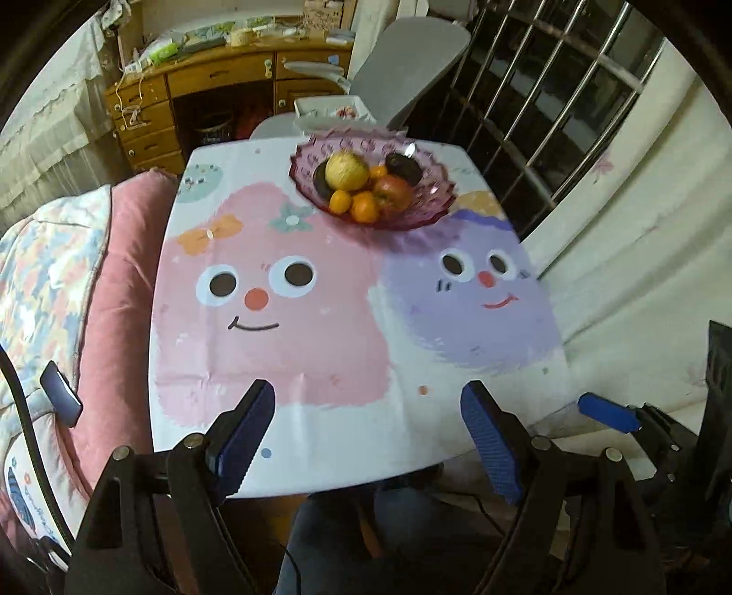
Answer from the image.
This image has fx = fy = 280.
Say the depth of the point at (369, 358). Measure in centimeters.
Estimated at 36 cm.
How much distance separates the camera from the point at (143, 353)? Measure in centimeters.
It's about 47 cm away.
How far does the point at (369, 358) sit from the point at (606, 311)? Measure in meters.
Roughly 0.38 m in a straight line.
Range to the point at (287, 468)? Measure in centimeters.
29 cm, roughly.
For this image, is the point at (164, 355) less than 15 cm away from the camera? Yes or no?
No.
